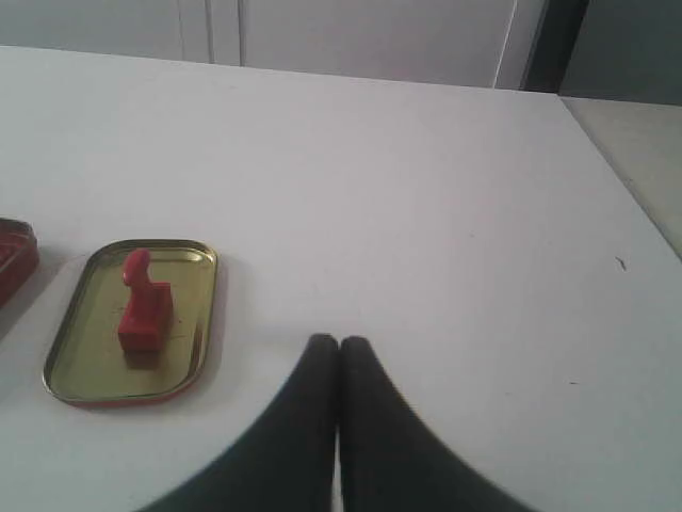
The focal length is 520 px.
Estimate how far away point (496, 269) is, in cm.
40.3
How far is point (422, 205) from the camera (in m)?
0.47
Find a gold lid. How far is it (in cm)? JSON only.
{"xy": [91, 368], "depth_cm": 31.0}
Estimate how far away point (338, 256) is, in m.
0.40
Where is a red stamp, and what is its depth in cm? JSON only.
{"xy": [139, 309], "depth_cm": 31.9}
